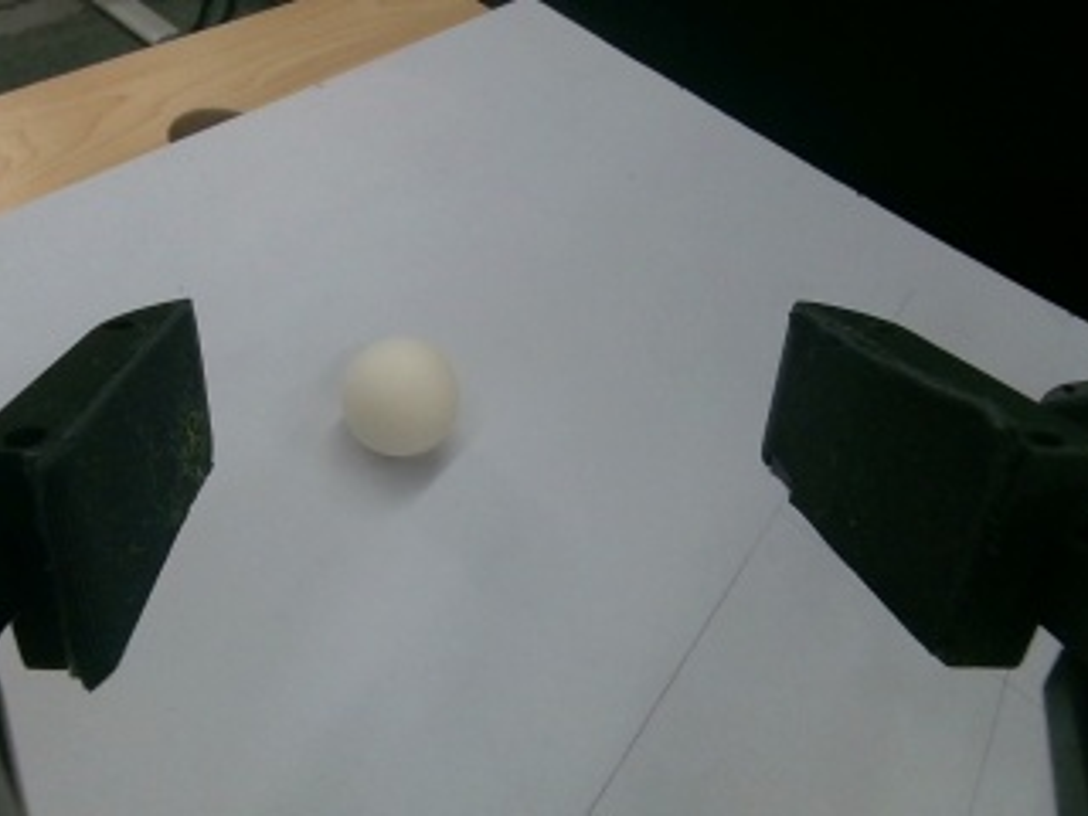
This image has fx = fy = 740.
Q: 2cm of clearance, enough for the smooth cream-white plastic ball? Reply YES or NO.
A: NO
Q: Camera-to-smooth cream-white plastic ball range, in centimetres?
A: The z-distance from the camera to the smooth cream-white plastic ball is 23.4cm.
